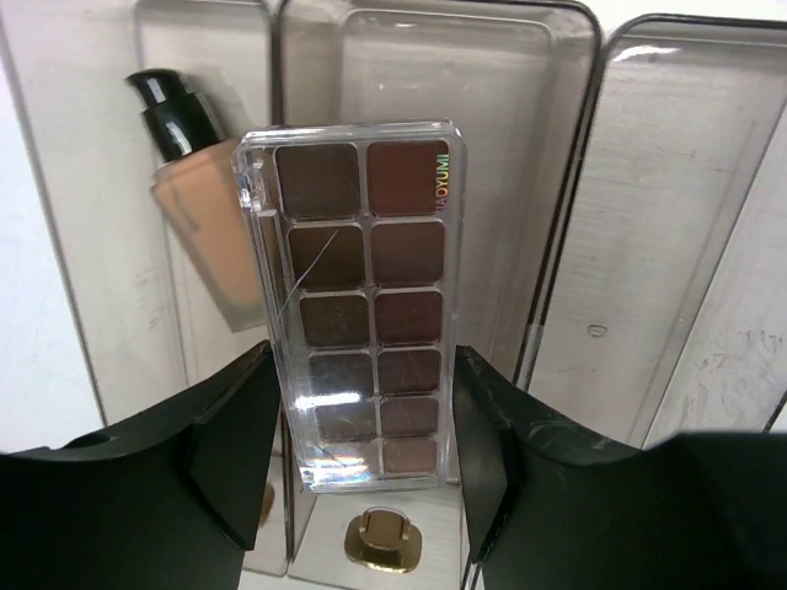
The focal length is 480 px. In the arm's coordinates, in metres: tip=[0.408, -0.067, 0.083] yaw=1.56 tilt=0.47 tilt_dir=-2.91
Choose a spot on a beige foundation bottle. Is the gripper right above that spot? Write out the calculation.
Beige foundation bottle: pixel (203, 234)
Spot straight below the gripper: (366, 353)
Error right in the image ≈ -0.067 m
Error up in the image ≈ 0.026 m
Image right, in the arm's axes = (cos(yaw), sin(yaw)) = (cos(1.56), sin(1.56)) = (0.011, 1.000)
Image up, in the arm's axes = (-sin(yaw), cos(yaw)) = (-1.000, 0.011)
Move = error right × image right + error up × image up = -0.067 × (0.011, 1.000) + 0.026 × (-1.000, 0.011) = (-0.027, -0.067) m
New position = tip + move = (0.408, -0.067) + (-0.027, -0.067) = (0.381, -0.134) m
Distance to move = √((-0.027)² + (-0.067)²) = 0.072 m
Lined up (within 0.02 m)? 0.072 ≥ 0.02, so no
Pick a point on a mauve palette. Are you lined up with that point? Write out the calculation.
Mauve palette: pixel (363, 314)
Spot straight below the gripper: (366, 353)
Error right in the image ≈ 0.002 m
Error up in the image ≈ 0.020 m
Image right, in the arm's axes = (cos(yaw), sin(yaw)) = (cos(1.56), sin(1.56)) = (0.011, 1.000)
Image up, in the arm's axes = (-sin(yaw), cos(yaw)) = (-1.000, 0.011)
Move = error right × image right + error up × image up = 0.002 × (0.011, 1.000) + 0.020 × (-1.000, 0.011) = (-0.020, 0.002) m
New position = tip + move = (0.408, -0.067) + (-0.020, 0.002) = (0.388, -0.065) m
Distance to move = √((-0.020)² + 0.002²) = 0.02010 m
Lined up (within 0.02 m)? 0.02010 ≥ 0.02, so no
